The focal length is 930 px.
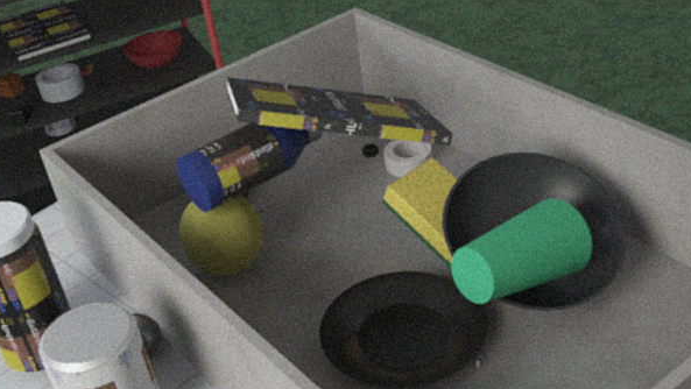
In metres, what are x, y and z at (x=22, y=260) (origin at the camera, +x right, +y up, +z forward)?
(-0.265, -0.054, 0.759)

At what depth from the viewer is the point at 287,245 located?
0.93 m

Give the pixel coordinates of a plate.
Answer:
(402, 330)

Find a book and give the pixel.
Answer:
(333, 111)

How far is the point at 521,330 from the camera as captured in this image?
79.2 cm

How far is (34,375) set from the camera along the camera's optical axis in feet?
2.69

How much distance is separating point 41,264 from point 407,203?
326 millimetres

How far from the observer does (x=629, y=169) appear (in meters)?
0.84

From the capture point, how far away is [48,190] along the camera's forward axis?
242.7cm

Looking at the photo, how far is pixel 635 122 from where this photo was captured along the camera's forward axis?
819 mm

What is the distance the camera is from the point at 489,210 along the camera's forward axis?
85.5 centimetres

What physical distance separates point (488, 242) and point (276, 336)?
0.21m

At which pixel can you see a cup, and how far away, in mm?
(523, 252), 741 mm

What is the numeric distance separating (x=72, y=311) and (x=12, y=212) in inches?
4.69

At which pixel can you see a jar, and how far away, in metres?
(9, 280), 0.759 metres

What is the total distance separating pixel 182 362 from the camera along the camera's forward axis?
0.81 meters

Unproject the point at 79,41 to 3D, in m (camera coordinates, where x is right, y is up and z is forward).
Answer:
(-0.597, 0.344, 2.088)

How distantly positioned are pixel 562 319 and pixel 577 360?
0.160 feet
